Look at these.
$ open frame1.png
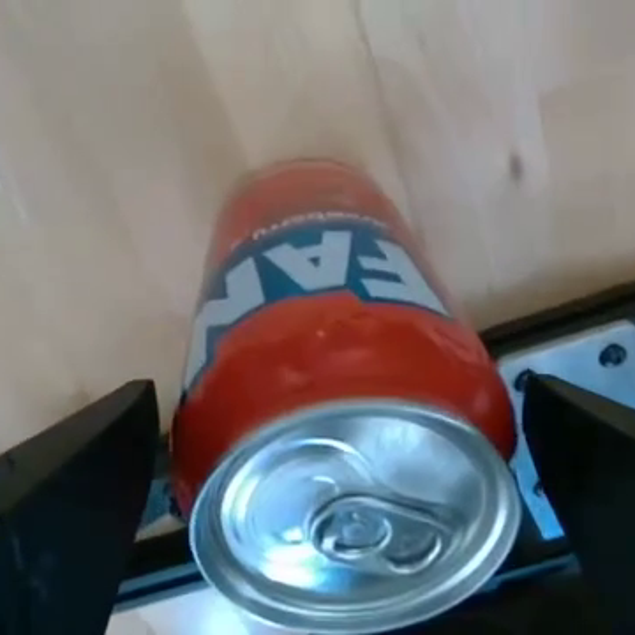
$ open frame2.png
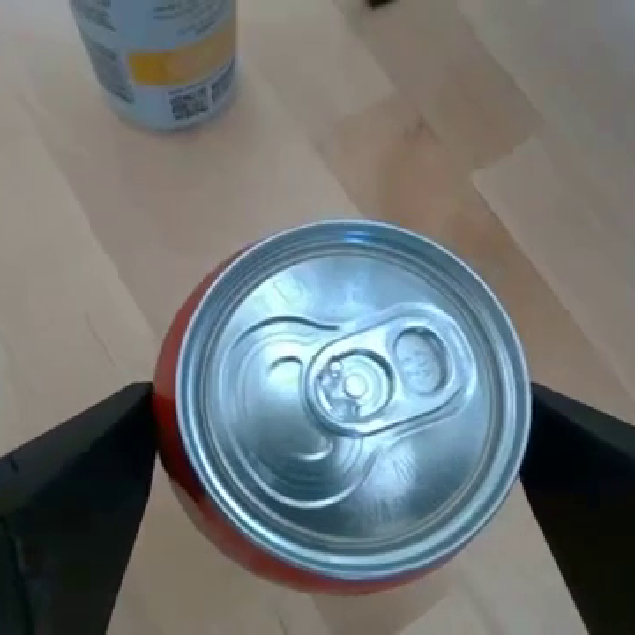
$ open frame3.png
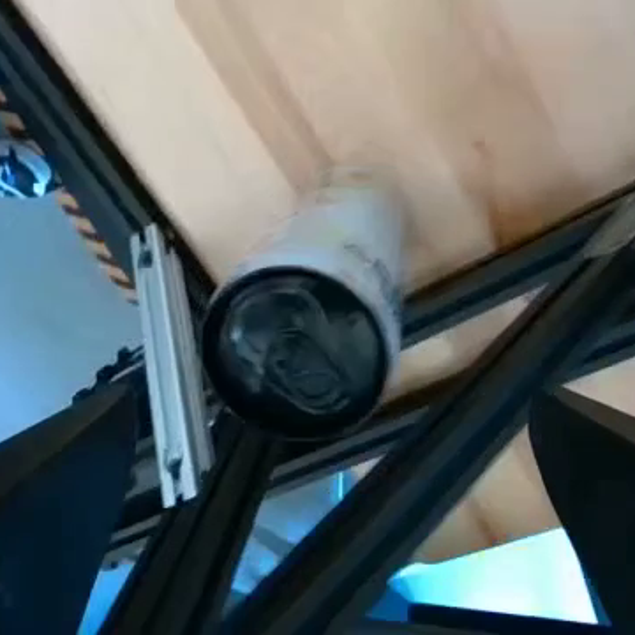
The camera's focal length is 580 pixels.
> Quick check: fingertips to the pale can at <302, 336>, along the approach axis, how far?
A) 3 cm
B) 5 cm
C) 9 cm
B)
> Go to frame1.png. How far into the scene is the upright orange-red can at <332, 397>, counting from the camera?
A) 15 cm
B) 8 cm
B)
